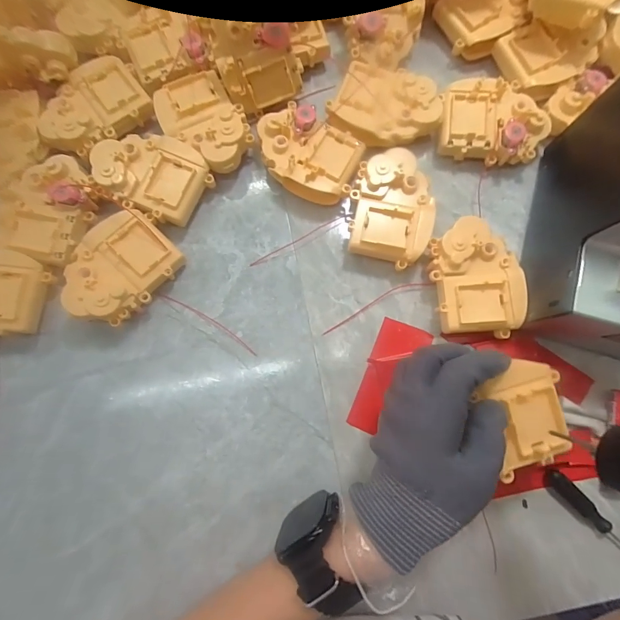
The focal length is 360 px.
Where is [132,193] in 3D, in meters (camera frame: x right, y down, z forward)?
(-0.158, -0.104, 0.320)

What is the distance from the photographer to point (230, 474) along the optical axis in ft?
0.99

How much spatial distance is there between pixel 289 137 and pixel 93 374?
27.6cm

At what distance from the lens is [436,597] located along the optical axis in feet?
0.93

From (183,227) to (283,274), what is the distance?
4.10 inches

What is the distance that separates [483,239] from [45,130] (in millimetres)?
403

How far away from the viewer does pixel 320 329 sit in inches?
12.84

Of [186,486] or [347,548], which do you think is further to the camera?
[186,486]

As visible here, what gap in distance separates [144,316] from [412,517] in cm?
26.6

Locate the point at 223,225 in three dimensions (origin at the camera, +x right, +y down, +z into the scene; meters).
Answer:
(-0.083, -0.081, 0.343)

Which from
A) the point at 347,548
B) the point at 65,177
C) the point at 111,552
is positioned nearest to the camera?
the point at 347,548

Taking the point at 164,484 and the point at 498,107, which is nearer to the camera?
the point at 164,484

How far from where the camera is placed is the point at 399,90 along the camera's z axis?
33.5cm

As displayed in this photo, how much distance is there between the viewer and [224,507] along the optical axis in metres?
0.30

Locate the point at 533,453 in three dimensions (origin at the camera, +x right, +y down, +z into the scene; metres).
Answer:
(0.149, 0.096, 0.239)

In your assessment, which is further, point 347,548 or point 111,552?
point 111,552

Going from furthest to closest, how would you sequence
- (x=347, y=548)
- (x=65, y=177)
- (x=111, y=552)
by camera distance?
1. (x=65, y=177)
2. (x=111, y=552)
3. (x=347, y=548)

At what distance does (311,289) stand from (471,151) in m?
0.20

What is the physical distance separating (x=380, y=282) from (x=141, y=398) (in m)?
0.24

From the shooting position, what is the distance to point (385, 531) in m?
0.21

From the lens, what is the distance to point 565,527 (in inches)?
11.64

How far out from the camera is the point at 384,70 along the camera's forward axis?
0.34 m

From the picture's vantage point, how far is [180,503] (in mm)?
296
